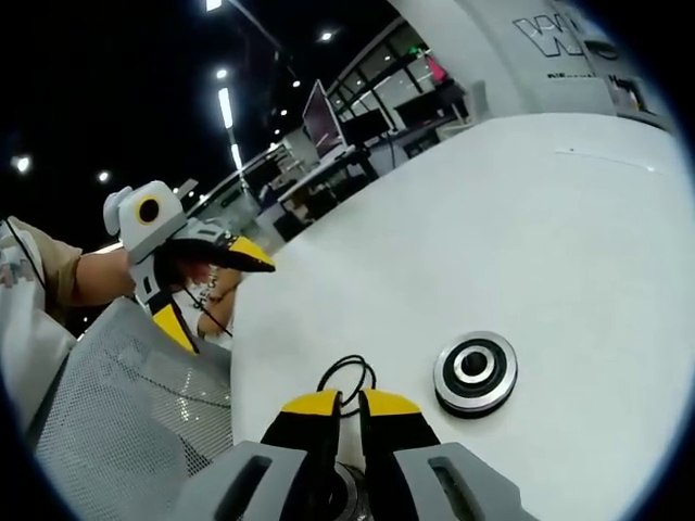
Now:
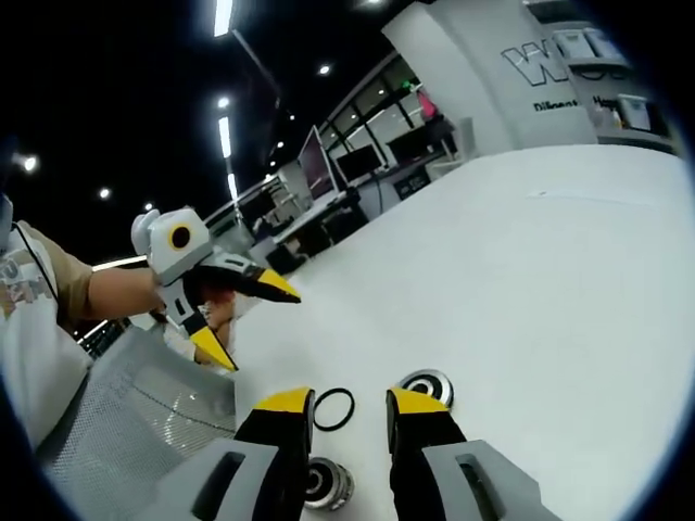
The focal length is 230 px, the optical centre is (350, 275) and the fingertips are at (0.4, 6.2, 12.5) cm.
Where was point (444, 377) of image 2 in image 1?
[504, 341]
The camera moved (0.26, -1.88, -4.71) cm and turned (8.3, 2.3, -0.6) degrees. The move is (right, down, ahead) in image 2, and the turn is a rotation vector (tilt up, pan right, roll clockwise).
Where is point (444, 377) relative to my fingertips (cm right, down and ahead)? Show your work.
Same point in image 1: (504, 341)
Lens distortion: too large to triangulate
Depth by eye ≈ 13.6 cm
Right of the camera ≈ 6.4 cm
Down from the camera ≈ 6.9 cm
Offset = (right, down, depth) - fingertips = (6.4, 6.9, 13.6) - (0.4, 6.2, 12.5) = (6.0, 0.7, 1.1) cm
Would closing now pinch that exact spot? no
